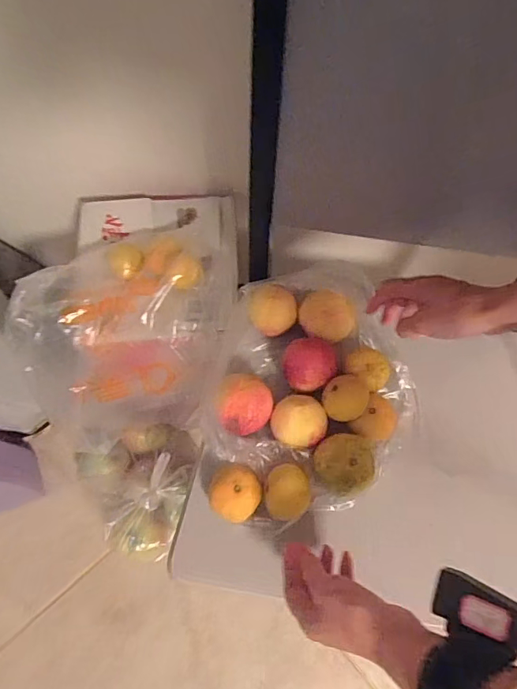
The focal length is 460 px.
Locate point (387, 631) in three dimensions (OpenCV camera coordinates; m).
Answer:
(0.092, 0.206, 0.325)

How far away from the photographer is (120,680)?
81.4 cm

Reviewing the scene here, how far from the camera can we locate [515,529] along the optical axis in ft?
1.70

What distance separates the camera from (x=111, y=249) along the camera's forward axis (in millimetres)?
680

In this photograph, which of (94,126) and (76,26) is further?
(94,126)

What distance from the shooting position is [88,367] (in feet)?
2.17

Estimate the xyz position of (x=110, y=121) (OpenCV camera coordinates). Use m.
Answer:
(-0.269, -0.405, 0.831)

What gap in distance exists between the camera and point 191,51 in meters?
0.73

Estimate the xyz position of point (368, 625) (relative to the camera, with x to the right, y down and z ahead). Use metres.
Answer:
(0.080, 0.205, 0.331)

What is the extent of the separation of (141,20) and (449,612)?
31.68 inches

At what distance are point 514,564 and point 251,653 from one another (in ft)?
1.77

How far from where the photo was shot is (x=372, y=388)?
1.804 feet

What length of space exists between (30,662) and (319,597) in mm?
742

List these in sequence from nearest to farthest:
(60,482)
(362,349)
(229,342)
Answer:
(362,349), (229,342), (60,482)

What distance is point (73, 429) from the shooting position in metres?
0.79

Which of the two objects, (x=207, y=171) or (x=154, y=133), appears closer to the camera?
(x=154, y=133)

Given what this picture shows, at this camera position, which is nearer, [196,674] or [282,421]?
[282,421]

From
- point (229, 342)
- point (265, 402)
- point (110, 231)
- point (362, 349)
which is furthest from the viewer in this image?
point (110, 231)

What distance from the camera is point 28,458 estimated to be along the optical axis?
886mm

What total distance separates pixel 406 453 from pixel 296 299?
9.31 inches

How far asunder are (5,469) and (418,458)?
0.68 metres

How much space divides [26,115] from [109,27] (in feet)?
0.77

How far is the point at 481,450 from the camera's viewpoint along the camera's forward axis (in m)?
0.55
